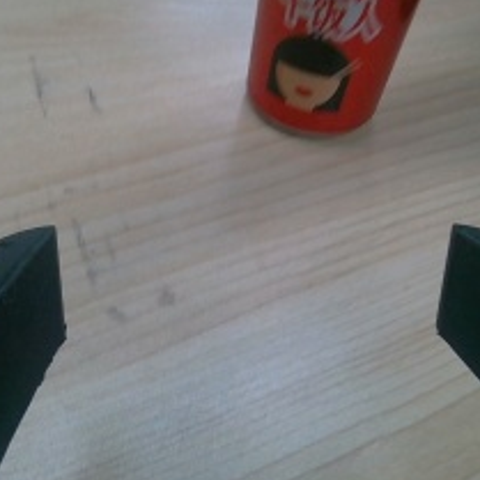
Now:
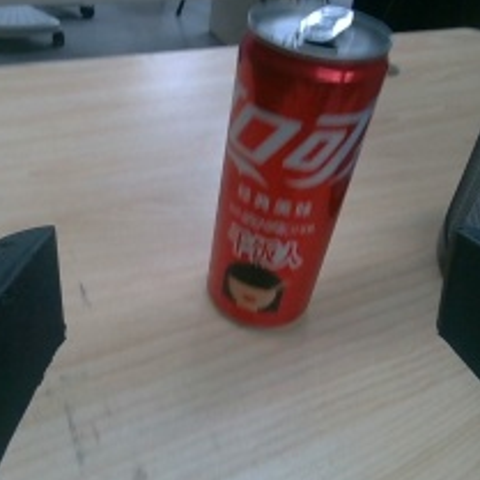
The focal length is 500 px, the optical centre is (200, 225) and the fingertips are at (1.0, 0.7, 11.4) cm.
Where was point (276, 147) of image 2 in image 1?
out of view
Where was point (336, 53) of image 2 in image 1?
out of view
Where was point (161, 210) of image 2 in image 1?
[187, 10]
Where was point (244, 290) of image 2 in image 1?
[297, 80]
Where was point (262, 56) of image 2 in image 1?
out of view
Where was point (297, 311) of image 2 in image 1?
[364, 112]
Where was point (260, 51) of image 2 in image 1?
out of view
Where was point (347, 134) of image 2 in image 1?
out of view
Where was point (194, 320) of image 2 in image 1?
[230, 128]
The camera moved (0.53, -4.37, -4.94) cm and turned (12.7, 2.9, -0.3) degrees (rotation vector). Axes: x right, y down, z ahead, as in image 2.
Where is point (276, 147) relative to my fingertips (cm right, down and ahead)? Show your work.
In image 1: out of view, so can't triangulate
Estimated depth ≈ 19.1 cm
Right of the camera = (x - centre x) * depth / focal length = (276 - 200) * 19.1 / 500 = 2.9 cm
Down from the camera = (y - centre y) * depth / focal length = (147 - 225) * 19.1 / 500 = -3.0 cm
From the fingertips = (right, down, depth) - fingertips = (2.9, -3.0, 19.1) - (1.0, 0.7, 11.4) = (1.9, -3.7, 7.7) cm
Between the fingers? no
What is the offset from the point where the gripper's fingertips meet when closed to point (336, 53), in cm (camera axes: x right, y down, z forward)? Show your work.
In image 1: out of view, so can't triangulate
Estimated depth ≈ 17.2 cm
Right of the camera = (x - centre x) * depth / focal length = (336 - 200) * 17.2 / 500 = 4.7 cm
Down from the camera = (y - centre y) * depth / focal length = (53 - 225) * 17.2 / 500 = -5.9 cm
From the fingertips = (right, down, depth) - fingertips = (4.7, -5.9, 17.2) - (1.0, 0.7, 11.4) = (3.7, -6.6, 5.8) cm
Between the fingers? no
